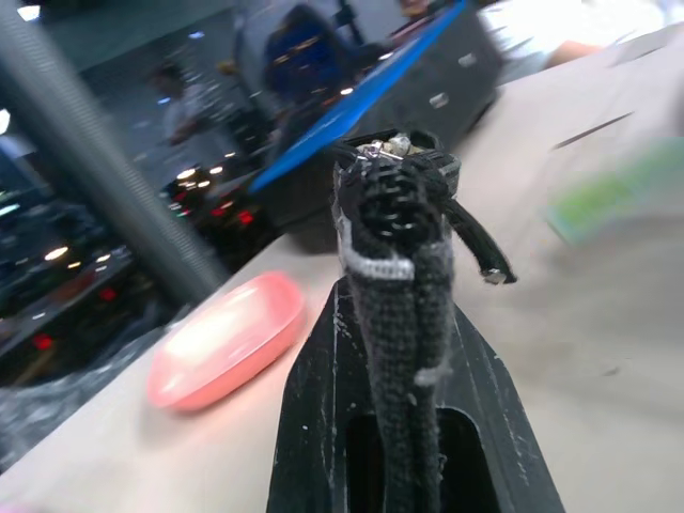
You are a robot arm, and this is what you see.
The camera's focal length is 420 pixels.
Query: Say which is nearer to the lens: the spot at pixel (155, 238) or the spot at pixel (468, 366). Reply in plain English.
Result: It's the spot at pixel (468, 366).
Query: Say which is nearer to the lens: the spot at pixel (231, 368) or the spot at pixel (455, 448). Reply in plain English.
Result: It's the spot at pixel (455, 448).
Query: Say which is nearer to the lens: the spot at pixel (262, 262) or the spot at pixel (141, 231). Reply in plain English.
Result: It's the spot at pixel (262, 262).
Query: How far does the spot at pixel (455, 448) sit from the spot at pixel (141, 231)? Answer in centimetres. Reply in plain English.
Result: It comes to 80.7 centimetres.
